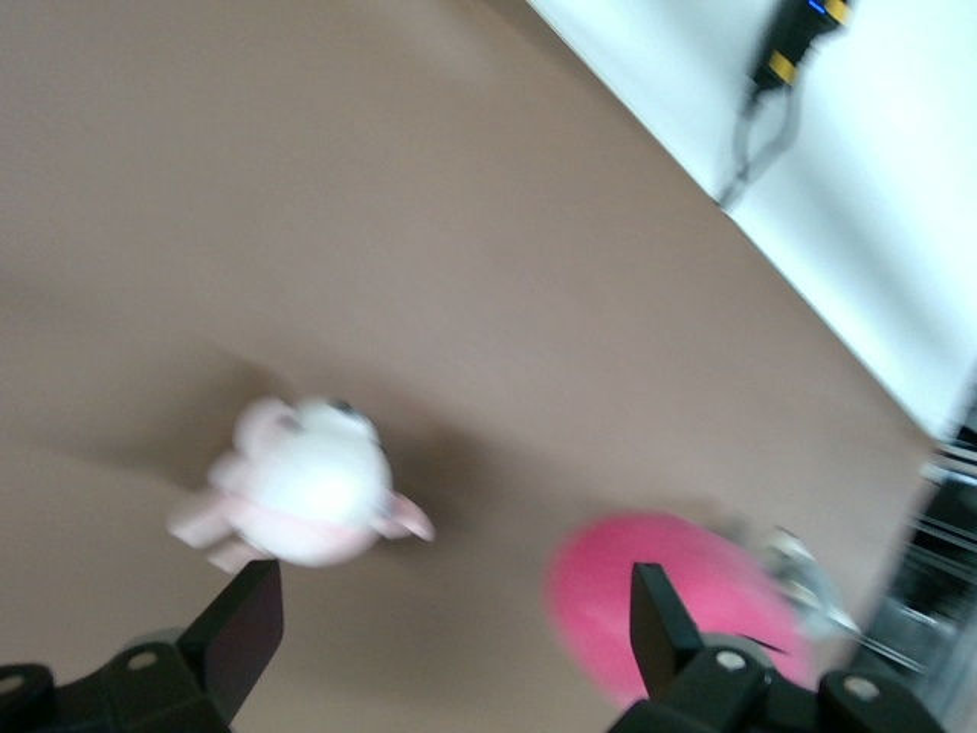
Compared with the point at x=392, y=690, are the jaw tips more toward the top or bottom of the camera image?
Top.

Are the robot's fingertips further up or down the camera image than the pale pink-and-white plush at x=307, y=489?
Down.

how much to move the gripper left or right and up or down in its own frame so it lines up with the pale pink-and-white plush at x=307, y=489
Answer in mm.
107 millimeters to the left; 30 millimeters down.

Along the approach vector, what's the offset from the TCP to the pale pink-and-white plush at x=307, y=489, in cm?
21 centimeters.

